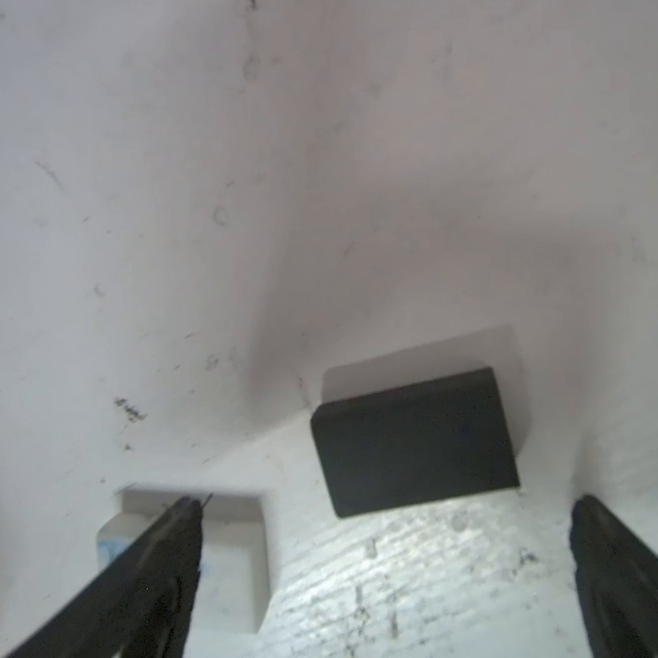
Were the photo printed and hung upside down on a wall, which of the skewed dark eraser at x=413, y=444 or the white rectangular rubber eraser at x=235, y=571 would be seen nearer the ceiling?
The white rectangular rubber eraser
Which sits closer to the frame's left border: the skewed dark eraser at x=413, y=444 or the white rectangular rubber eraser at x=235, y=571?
The white rectangular rubber eraser
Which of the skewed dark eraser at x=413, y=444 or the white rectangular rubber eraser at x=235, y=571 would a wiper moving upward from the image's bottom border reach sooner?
The white rectangular rubber eraser
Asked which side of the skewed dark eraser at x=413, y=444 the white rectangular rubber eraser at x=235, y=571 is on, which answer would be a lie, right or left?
Right
